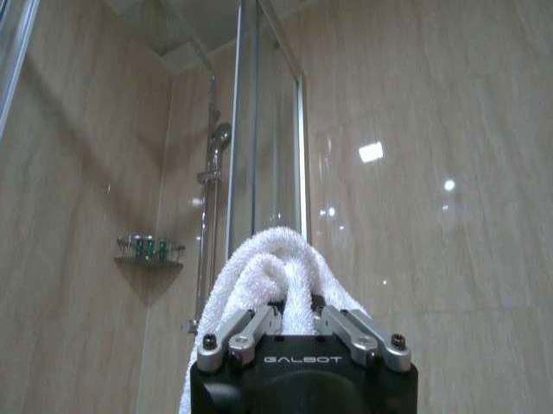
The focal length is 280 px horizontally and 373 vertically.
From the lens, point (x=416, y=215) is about 0.977 meters away.
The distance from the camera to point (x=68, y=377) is 1.083 meters.
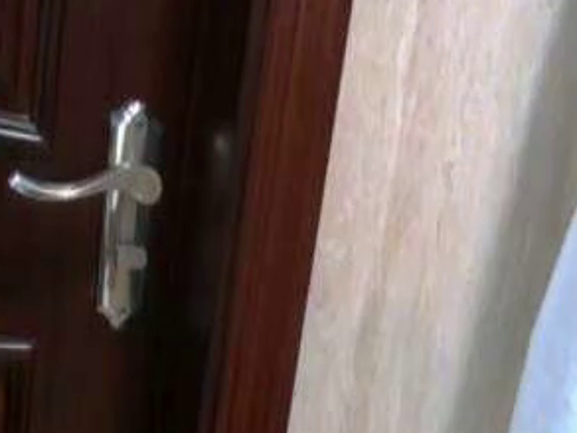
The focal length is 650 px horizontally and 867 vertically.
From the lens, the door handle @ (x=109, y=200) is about 0.554 meters away.
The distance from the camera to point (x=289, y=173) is 0.515 meters.
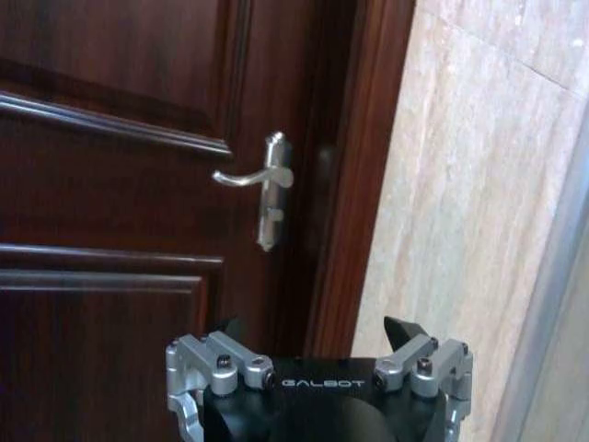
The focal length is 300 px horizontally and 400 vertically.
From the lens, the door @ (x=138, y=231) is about 0.438 meters away.
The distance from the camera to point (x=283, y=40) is 0.461 meters.
